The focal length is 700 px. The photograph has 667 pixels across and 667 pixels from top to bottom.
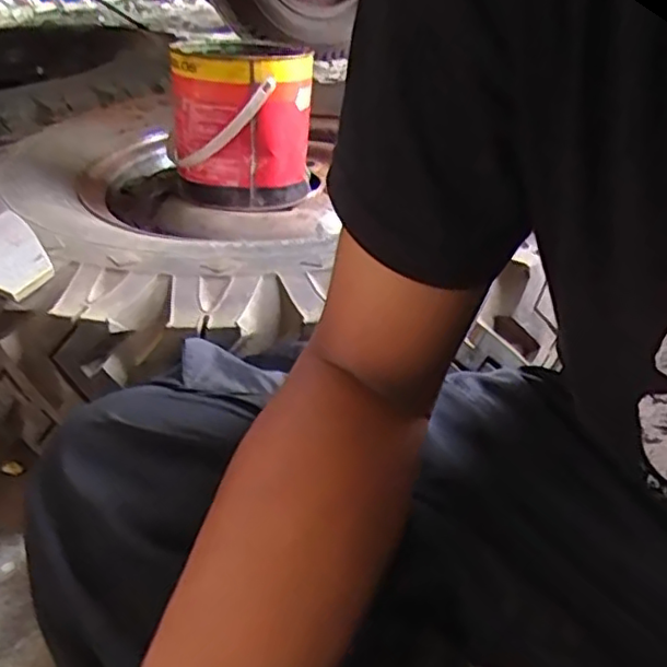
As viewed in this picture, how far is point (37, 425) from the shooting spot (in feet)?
2.014

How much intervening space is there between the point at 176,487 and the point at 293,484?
7.0cm

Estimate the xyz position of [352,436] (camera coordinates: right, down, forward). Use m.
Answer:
(0.009, 0.049, 0.334)

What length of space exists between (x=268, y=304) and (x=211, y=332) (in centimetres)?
5.4

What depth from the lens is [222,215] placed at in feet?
2.485

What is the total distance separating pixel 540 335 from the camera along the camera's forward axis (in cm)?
61.2

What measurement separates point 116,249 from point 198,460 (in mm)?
292

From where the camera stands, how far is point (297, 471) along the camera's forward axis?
324 mm

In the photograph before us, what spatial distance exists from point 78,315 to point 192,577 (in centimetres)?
28.5

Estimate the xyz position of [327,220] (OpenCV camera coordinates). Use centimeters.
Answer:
(-0.6, -12.1, 75.2)

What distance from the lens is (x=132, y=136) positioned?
92.7 cm

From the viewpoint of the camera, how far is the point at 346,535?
0.318 m

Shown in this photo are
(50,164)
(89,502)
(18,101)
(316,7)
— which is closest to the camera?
(89,502)

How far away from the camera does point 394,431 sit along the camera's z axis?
1.141 feet

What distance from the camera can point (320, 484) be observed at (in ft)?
1.052

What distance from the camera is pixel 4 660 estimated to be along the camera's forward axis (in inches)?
20.45

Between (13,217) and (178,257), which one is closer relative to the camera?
(178,257)

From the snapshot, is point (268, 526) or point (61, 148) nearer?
point (268, 526)

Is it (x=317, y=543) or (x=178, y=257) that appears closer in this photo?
(x=317, y=543)

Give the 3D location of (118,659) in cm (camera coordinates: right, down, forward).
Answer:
(-10.8, 16.3, 35.2)

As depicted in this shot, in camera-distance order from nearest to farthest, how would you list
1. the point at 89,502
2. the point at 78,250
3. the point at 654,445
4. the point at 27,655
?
the point at 654,445 < the point at 89,502 < the point at 27,655 < the point at 78,250

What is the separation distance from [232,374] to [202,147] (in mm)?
360

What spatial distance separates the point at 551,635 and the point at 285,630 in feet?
0.529
